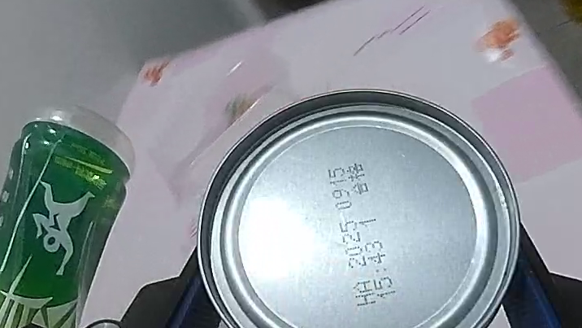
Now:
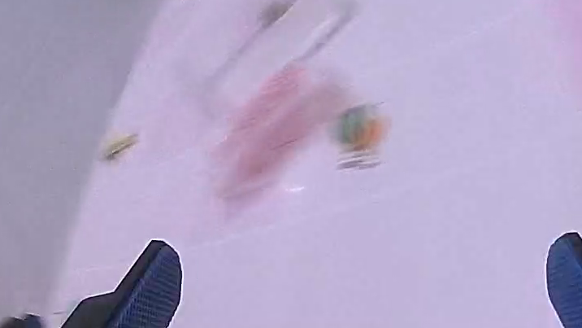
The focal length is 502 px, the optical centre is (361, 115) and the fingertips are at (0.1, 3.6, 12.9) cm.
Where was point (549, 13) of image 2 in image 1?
[476, 107]
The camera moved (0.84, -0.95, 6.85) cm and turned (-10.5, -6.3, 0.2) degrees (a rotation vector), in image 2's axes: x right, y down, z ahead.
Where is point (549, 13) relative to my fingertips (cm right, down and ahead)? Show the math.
In image 1: (476, 107)
Lens distortion: too large to triangulate
Depth by eye: about 28.1 cm
Right of the camera: about 11.3 cm
Down from the camera: about -6.1 cm
From the fingertips = (right, down, depth) - fingertips = (11.3, -6.1, 28.1) - (0.1, 3.6, 12.9) = (11.2, -9.7, 15.2) cm
Would closing now pinch that exact spot? no
